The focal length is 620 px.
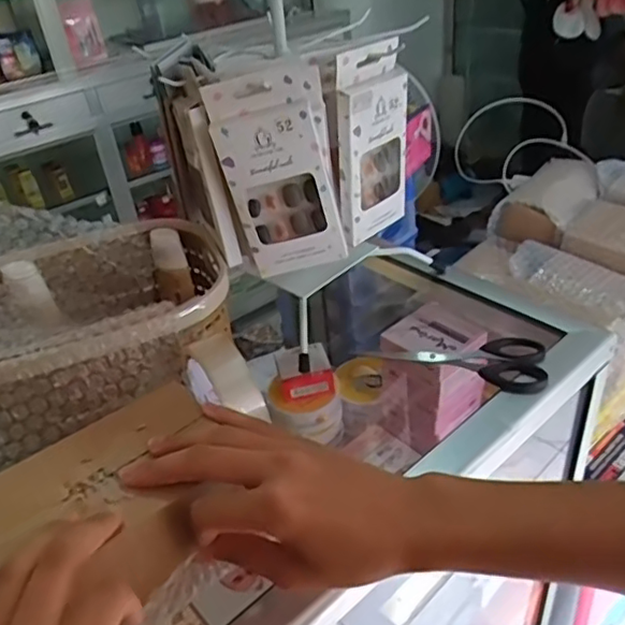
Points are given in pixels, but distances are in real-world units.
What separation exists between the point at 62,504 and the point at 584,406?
1.390ft

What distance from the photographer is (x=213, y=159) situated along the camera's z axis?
1.410ft

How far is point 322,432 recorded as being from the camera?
0.676 metres

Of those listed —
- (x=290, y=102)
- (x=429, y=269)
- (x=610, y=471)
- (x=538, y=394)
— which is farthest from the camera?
(x=610, y=471)

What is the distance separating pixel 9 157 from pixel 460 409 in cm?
144.0

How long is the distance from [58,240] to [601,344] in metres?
0.445

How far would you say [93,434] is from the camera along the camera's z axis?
0.352 m

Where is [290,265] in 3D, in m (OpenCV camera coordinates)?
(-0.017, -0.035, 0.467)

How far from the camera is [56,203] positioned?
5.746 feet

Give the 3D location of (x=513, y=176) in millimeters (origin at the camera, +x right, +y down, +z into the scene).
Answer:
(394, -266, 1216)

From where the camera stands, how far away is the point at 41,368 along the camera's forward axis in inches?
15.17

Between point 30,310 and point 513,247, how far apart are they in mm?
564

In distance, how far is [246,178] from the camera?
430 mm

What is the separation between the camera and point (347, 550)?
0.295m

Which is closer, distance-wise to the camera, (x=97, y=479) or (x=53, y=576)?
(x=53, y=576)

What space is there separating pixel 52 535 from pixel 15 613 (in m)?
0.036

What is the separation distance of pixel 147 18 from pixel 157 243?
180.3cm

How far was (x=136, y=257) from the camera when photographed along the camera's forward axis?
20.87 inches

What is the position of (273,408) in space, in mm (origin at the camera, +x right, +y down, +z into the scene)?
(-43, 106, 685)

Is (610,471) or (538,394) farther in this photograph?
(610,471)

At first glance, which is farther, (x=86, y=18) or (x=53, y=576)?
(x=86, y=18)

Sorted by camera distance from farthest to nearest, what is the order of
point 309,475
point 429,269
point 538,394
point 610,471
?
point 610,471 → point 429,269 → point 538,394 → point 309,475

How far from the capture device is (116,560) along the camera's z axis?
29.8 centimetres
